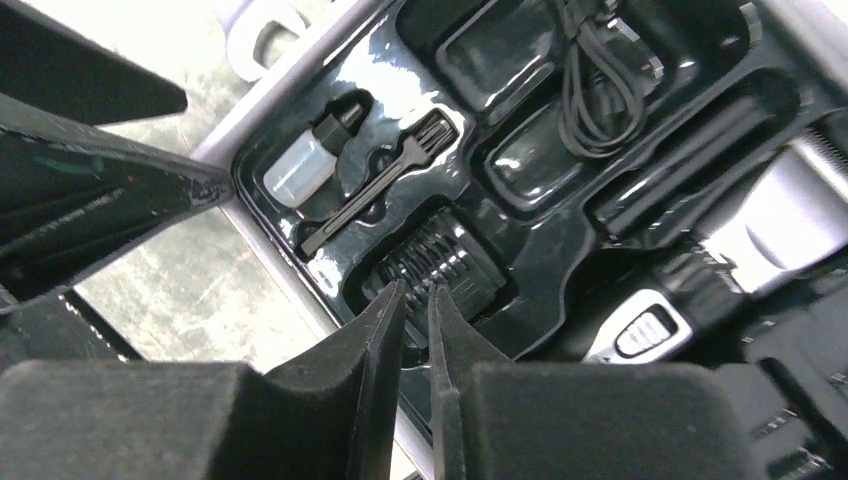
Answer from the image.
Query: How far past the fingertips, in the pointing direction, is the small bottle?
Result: around 2.3 in
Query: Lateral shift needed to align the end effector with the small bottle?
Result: left: 2.0 in
